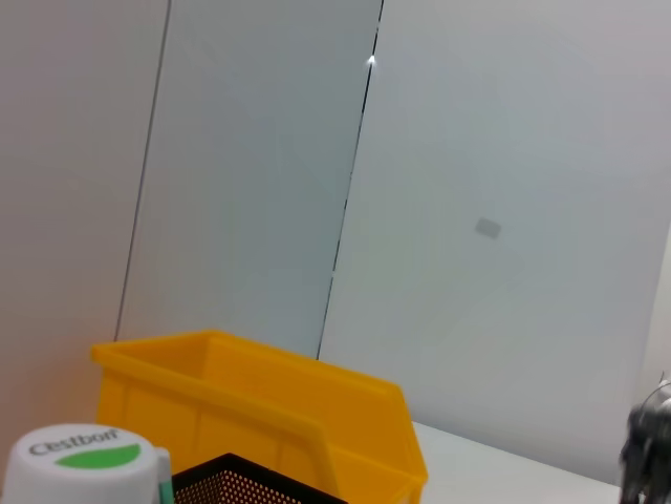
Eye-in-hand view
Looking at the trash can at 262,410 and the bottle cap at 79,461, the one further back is the trash can.
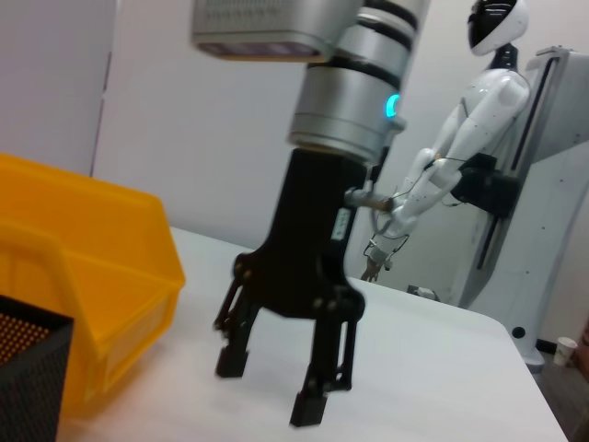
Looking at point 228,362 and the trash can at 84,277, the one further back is the trash can at 84,277.
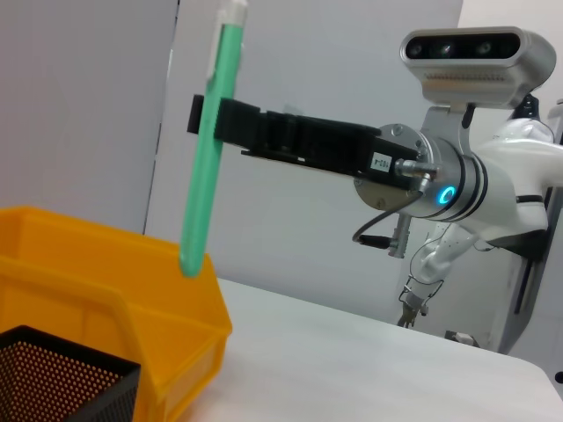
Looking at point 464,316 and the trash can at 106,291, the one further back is point 464,316.
